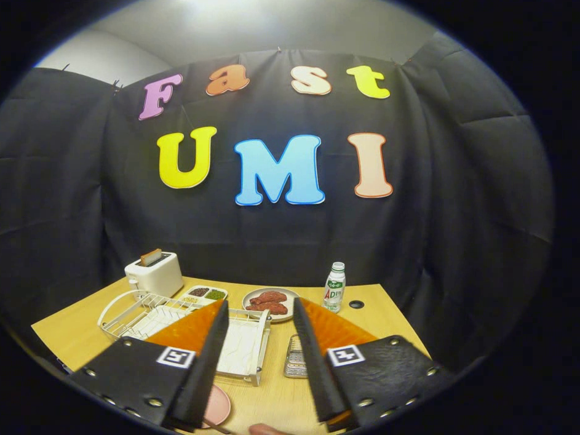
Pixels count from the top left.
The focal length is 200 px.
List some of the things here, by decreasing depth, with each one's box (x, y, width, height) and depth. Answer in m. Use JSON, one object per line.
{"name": "colorful letter", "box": [157, 127, 60, 61], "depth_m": 0.803}
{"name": "colorful letter", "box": [138, 74, 45, 47], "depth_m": 0.740}
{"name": "colorful letter", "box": [234, 135, 91, 71], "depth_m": 0.722}
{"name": "colorful letter", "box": [206, 65, 44, 31], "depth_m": 0.699}
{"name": "colorful letter", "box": [348, 133, 45, 65], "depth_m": 0.683}
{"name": "colorful letter", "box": [290, 66, 42, 29], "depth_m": 0.659}
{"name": "red meat", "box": [250, 291, 37, 15], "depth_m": 0.651}
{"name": "white toaster", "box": [125, 252, 59, 45], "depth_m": 0.623}
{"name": "red meat", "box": [246, 302, 42, 13], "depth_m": 0.578}
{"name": "white green bottle", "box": [322, 261, 24, 52], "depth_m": 0.521}
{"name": "white dish rack", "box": [97, 290, 174, 96], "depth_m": 0.372}

